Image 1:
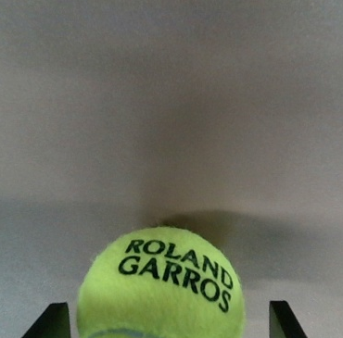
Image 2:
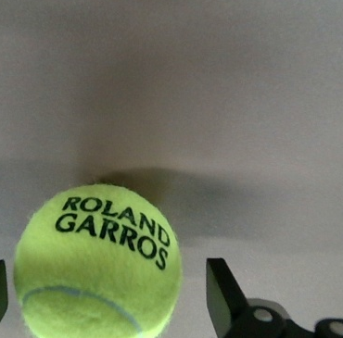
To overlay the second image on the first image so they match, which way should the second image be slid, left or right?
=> Right.
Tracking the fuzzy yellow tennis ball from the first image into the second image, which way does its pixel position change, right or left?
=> Left.
